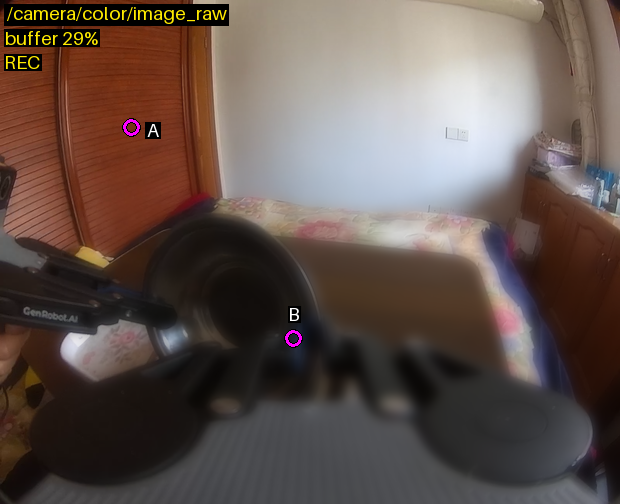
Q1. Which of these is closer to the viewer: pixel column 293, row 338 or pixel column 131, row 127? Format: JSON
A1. {"result": "pixel column 293, row 338"}

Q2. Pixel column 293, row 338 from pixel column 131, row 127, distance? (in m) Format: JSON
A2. {"result_m": 1.25}

